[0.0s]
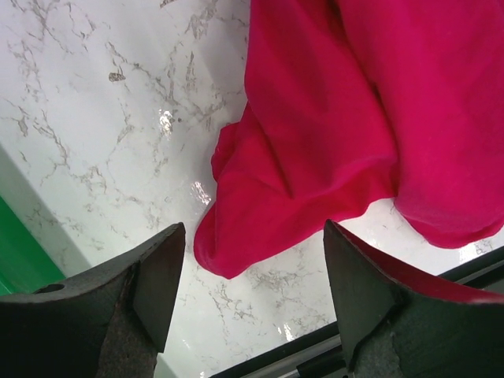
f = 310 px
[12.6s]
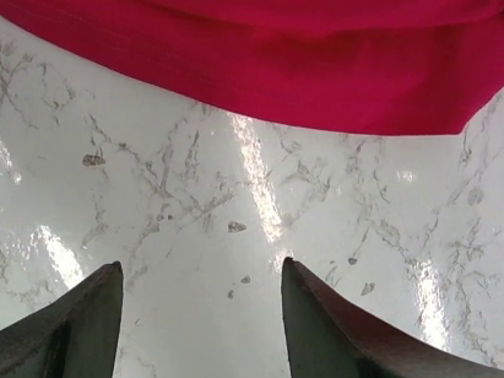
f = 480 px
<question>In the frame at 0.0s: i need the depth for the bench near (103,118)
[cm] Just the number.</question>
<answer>21</answer>
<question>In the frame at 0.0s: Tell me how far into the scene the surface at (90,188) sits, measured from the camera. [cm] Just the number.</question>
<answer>23</answer>
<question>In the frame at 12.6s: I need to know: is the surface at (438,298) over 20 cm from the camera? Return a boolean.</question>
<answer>True</answer>
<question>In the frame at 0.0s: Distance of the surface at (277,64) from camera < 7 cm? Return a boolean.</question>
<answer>False</answer>
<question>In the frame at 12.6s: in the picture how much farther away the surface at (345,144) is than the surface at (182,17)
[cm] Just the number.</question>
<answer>7</answer>
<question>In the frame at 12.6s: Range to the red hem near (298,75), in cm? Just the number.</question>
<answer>24</answer>
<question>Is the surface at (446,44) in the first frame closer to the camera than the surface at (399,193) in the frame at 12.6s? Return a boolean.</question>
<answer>True</answer>
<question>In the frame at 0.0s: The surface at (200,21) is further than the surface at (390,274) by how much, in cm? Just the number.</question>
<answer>12</answer>
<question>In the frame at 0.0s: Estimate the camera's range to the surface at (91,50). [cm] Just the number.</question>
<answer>20</answer>
